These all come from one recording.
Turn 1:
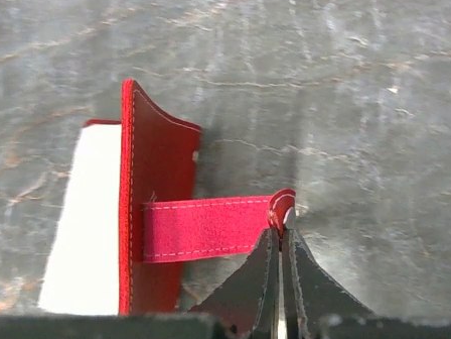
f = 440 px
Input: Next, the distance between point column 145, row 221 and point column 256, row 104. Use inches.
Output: 3.4 inches
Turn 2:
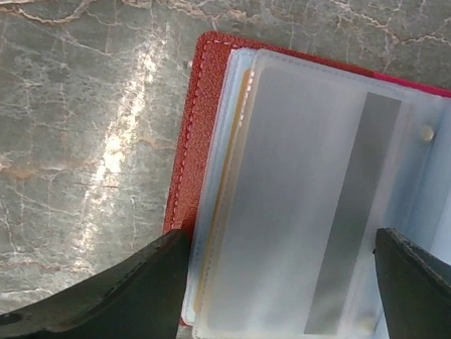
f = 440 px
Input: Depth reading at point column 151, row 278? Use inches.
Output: 4.3 inches
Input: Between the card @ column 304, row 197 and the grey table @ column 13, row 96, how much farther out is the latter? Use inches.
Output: 1.0 inches
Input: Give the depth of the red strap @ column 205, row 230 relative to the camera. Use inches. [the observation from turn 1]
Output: 6.3 inches
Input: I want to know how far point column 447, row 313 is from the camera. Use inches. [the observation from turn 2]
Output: 3.1 inches
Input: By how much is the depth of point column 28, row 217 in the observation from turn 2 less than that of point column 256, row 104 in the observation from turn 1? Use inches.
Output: 2.0 inches
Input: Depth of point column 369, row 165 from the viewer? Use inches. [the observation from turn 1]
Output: 7.3 inches
